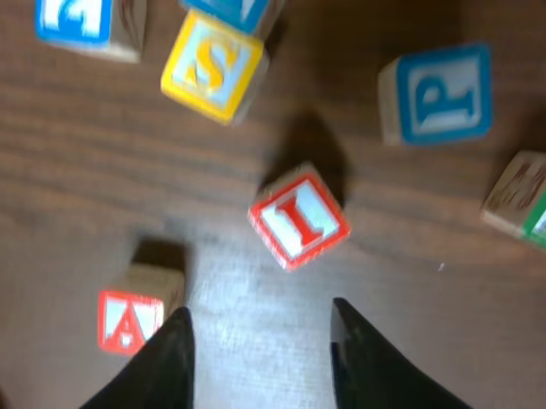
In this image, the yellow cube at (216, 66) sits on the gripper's left.
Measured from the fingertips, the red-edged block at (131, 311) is 8.1 cm away.
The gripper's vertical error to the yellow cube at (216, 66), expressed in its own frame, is 6.1 cm up.
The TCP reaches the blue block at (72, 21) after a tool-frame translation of 6.6 cm to the left, 7.6 cm up and 7.8 cm forward.
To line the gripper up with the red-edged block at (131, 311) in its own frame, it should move 5.2 cm to the left and 3.7 cm down.
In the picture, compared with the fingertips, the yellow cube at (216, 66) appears higher.
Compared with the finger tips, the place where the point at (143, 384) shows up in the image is lower.
